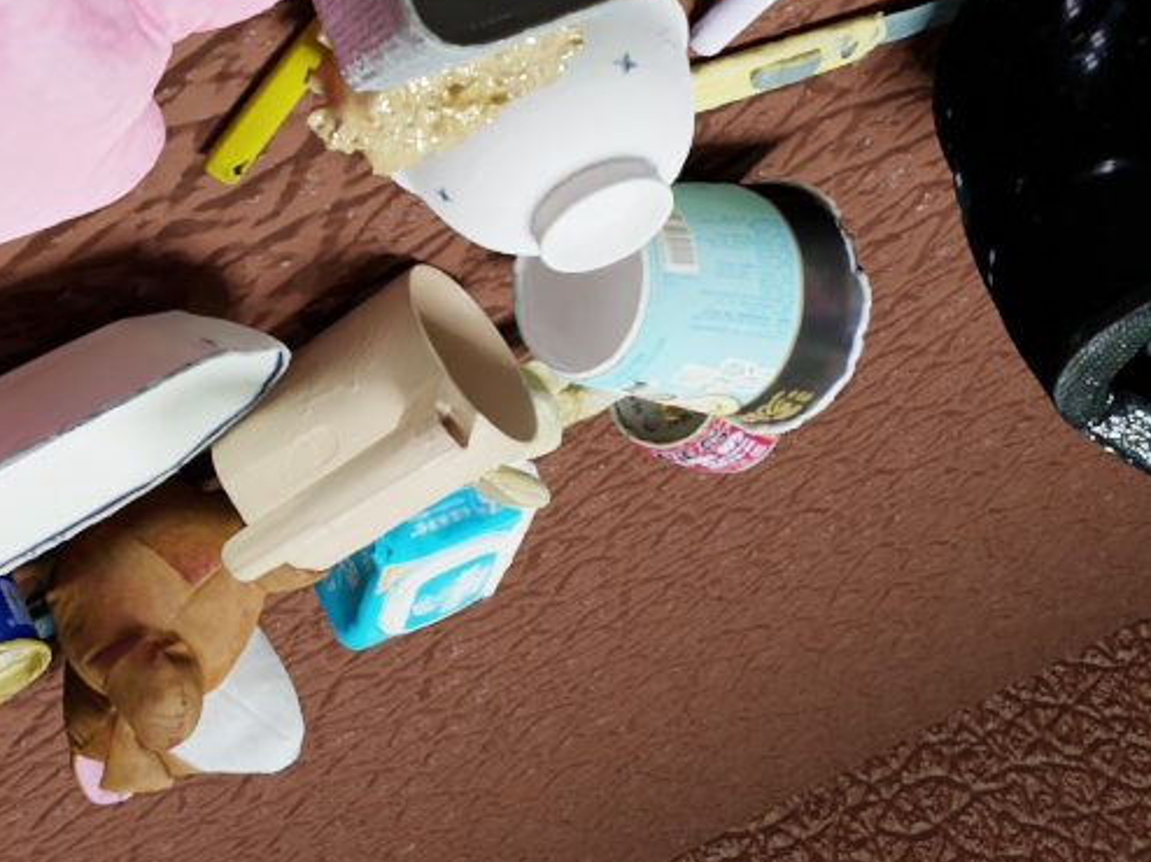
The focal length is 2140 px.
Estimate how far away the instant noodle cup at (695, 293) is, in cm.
87.9
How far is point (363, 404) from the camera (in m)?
0.785
